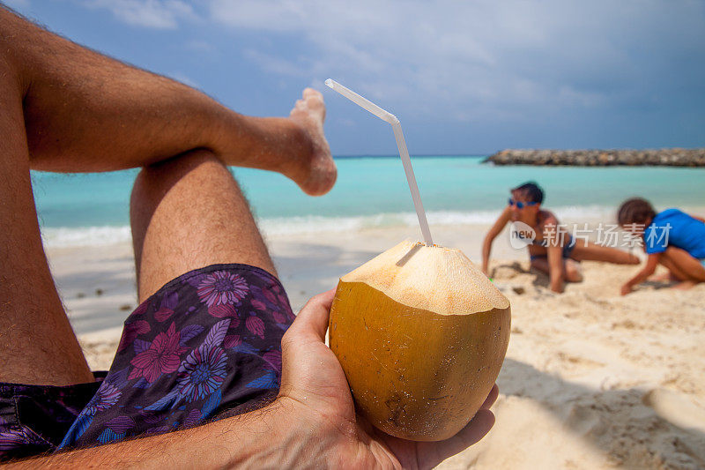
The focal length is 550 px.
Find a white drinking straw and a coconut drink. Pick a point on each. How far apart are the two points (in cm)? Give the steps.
White drinking straw: pixel (401, 149), depth: about 44.7 cm
Coconut drink: pixel (418, 327), depth: about 41.8 cm
Gap in the image plane: about 14.0 cm
Depth gap = 44.7 - 41.8 = 2.9 cm
Total distance = sqrt(gap in the image plane^2 + depth gap^2) = sqrt(14.0^2 + 2.9^2) = 14.3 cm
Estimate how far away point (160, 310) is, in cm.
50.3
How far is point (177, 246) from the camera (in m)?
0.558
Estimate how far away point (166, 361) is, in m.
0.471
